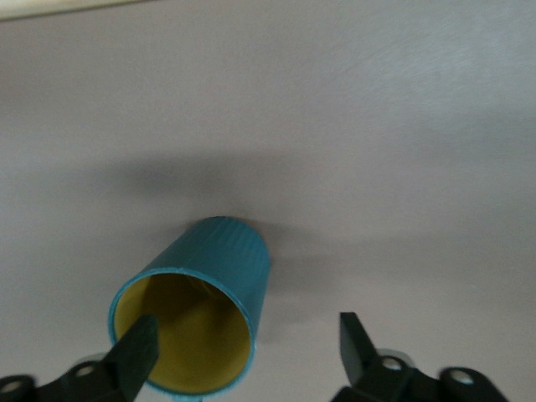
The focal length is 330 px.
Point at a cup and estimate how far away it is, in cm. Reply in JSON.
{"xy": [202, 343], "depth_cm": 20.7}
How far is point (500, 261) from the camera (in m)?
0.23
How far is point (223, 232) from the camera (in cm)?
21.0
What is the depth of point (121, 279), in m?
0.27
